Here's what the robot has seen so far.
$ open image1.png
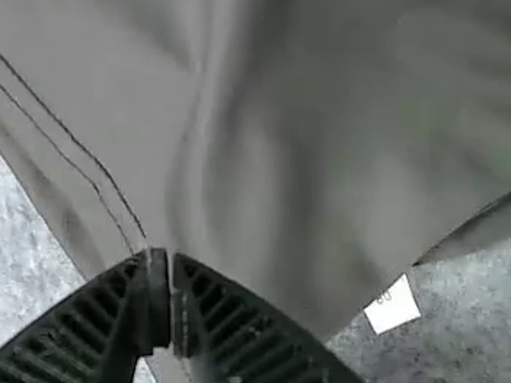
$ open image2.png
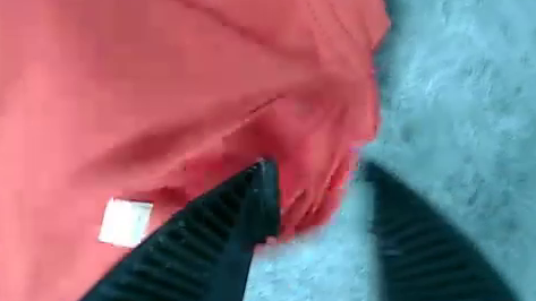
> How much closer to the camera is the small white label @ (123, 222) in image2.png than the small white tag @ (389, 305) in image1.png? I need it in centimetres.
4.5 centimetres
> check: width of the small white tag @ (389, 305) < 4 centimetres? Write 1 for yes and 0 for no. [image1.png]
1
